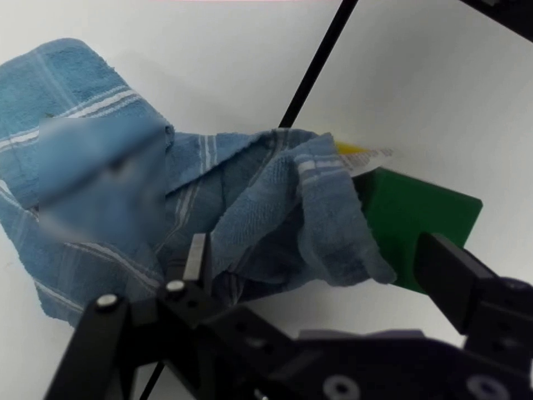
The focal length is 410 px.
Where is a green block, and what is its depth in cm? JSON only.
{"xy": [410, 207], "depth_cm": 18.3}
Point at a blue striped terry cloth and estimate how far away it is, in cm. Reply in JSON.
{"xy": [134, 184], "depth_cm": 29.3}
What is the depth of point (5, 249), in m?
0.355
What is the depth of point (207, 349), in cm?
10.2
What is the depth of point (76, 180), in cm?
27.6
